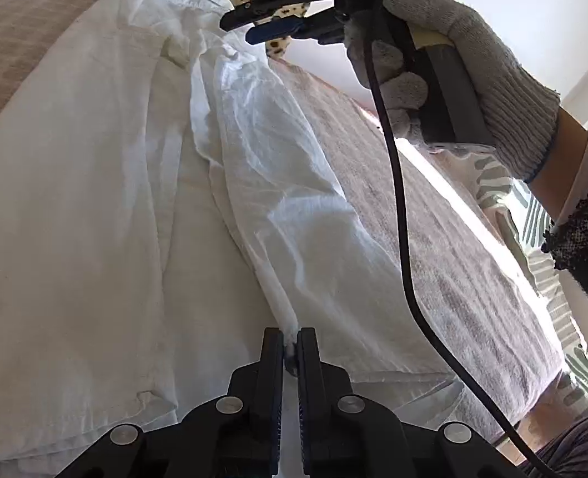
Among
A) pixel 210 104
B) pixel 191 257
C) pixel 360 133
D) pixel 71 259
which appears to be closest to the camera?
pixel 71 259

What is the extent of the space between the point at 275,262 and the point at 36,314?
11.1cm

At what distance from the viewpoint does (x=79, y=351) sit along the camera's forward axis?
0.339 ft

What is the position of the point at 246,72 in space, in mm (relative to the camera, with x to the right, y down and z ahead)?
(-43, -155, 289)

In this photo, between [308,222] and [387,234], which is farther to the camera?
[387,234]

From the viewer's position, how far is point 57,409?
0.087m

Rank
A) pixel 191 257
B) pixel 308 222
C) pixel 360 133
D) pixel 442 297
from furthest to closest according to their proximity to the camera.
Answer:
pixel 360 133
pixel 442 297
pixel 308 222
pixel 191 257

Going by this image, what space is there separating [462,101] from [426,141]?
0.102 feet

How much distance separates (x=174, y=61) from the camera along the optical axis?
26.7 centimetres

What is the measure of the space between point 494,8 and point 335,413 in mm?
1016

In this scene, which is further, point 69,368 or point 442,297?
point 442,297

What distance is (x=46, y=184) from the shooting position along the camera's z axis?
0.412 feet

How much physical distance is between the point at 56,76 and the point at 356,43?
0.632 feet

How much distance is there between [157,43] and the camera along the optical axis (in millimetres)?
259

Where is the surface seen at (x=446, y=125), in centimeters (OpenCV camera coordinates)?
(8.0, -6.0, 16.0)

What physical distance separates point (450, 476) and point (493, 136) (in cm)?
16.9

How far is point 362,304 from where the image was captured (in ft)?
0.534

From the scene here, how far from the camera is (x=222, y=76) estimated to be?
0.259 m

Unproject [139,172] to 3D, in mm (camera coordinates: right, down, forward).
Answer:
(-79, -34, 160)

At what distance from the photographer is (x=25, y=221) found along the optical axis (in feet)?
0.370

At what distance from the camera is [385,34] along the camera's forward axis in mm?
168

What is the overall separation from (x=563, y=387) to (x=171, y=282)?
0.719 meters

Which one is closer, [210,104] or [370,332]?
[370,332]
